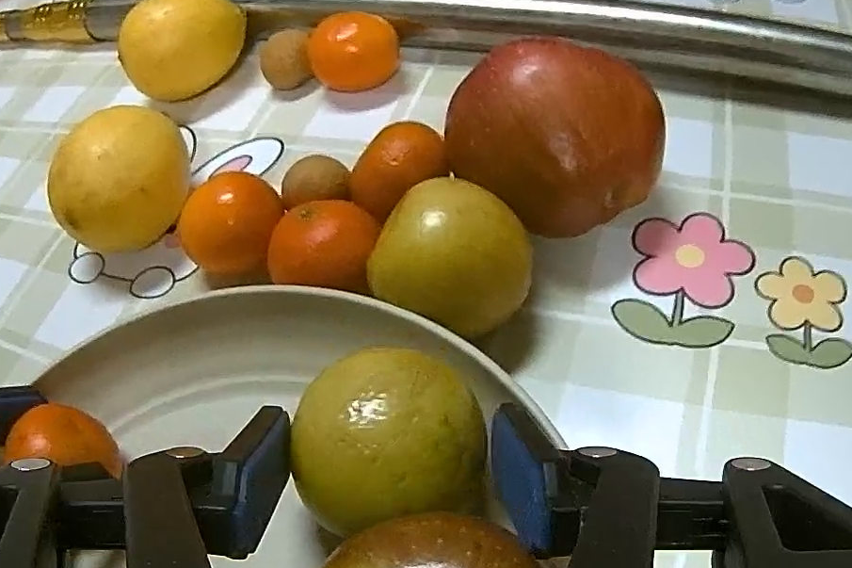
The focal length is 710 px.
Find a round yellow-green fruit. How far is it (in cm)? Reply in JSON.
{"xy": [179, 37], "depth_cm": 30.6}
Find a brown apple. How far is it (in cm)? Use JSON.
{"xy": [409, 563], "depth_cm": 11.7}
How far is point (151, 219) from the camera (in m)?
0.252
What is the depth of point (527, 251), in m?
0.198
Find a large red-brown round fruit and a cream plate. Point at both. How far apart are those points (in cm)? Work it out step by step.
Large red-brown round fruit: at (555, 125), depth ~ 19.9 cm
Cream plate: at (179, 377), depth ~ 21.9 cm
Gap in the image plane ~ 13.8 cm
Depth gap = 21.9 - 19.9 = 2.0 cm
Straight-line distance = sqrt(gap in the image plane**2 + depth gap**2) = sqrt(13.8**2 + 2.0**2) = 13.9 cm
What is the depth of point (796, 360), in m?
0.185
